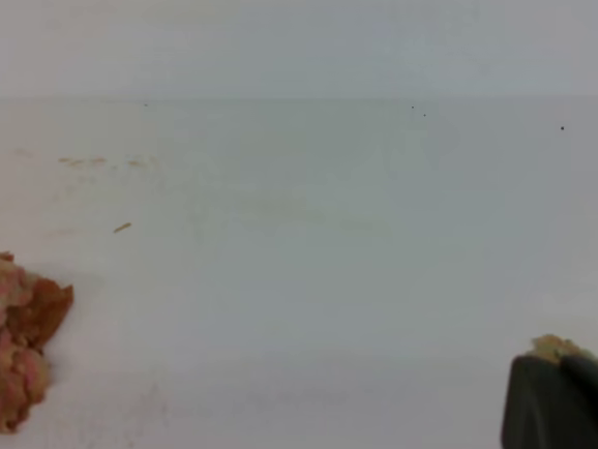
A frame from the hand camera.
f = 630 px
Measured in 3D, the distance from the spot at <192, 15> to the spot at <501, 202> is 30.7 cm.
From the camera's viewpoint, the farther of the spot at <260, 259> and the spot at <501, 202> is the spot at <501, 202>.
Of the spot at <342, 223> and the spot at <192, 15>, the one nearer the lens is the spot at <342, 223>.
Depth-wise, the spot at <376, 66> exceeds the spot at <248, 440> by 29.7 cm.
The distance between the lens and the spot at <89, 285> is 37.9 cm.
